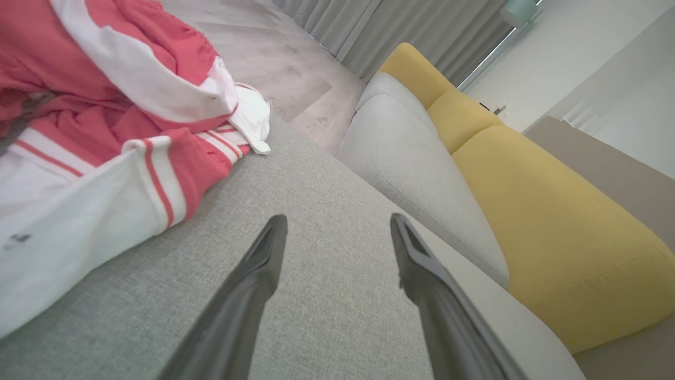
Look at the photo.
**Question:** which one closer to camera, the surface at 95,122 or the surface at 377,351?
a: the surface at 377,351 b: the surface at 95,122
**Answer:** b

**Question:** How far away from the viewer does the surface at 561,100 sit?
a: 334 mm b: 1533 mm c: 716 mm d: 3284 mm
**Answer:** b

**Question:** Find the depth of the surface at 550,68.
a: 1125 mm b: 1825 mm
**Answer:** b

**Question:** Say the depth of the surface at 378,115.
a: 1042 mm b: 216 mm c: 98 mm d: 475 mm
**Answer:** a

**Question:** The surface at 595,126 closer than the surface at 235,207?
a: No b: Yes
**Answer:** a

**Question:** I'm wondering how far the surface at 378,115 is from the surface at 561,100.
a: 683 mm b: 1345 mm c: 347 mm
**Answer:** b

